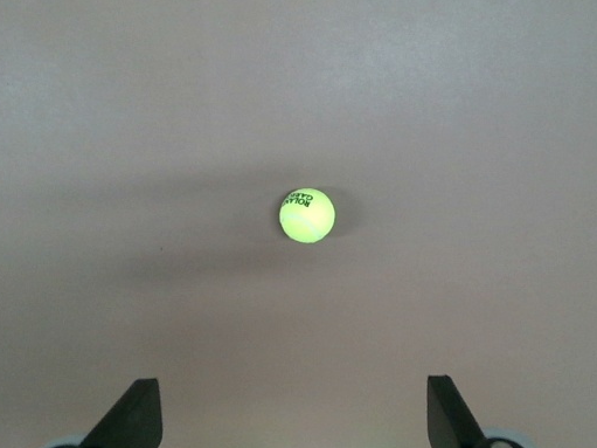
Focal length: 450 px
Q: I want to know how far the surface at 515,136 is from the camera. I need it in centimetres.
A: roughly 55.9 cm
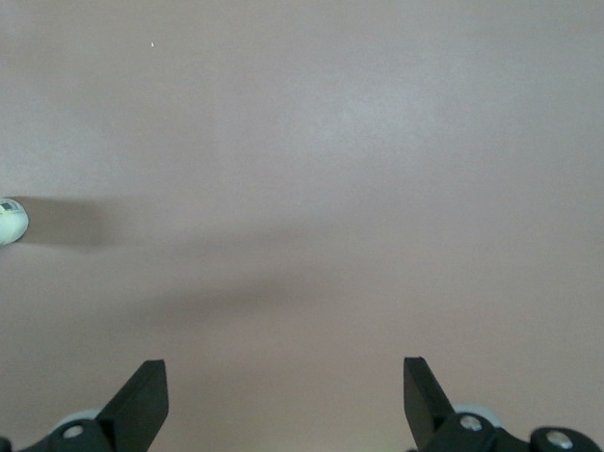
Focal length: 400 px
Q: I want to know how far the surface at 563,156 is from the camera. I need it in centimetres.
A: roughly 60.9 cm
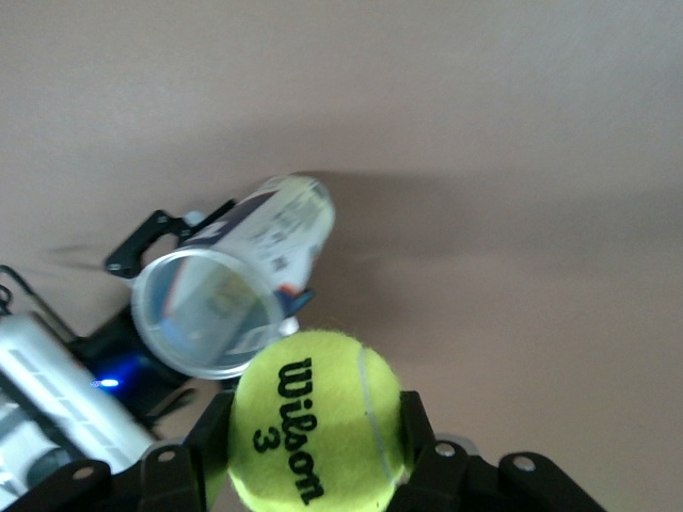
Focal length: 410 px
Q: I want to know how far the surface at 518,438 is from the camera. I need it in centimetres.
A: roughly 47.2 cm
